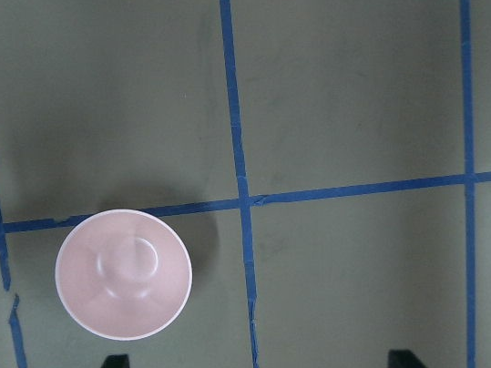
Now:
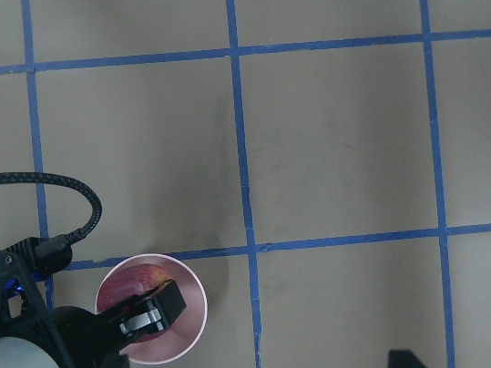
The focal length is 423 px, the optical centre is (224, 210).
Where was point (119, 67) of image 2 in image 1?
out of view
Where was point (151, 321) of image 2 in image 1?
moved
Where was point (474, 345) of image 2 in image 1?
out of view
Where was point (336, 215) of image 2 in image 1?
[345, 160]
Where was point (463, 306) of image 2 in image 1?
[488, 264]
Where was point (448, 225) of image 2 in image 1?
[476, 170]
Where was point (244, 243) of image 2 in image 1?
[236, 195]
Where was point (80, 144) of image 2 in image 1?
[29, 74]
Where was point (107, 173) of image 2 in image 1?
[64, 111]
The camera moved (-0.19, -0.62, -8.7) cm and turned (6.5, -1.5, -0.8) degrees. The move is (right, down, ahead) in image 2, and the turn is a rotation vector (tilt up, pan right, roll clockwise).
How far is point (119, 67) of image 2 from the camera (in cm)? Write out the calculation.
Same point in image 1: out of view, so can't triangulate
Depth ≈ 50.9 cm
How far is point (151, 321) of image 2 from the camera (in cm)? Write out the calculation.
Same point in image 1: it moved, so can't triangulate
Depth ≈ 33.1 cm
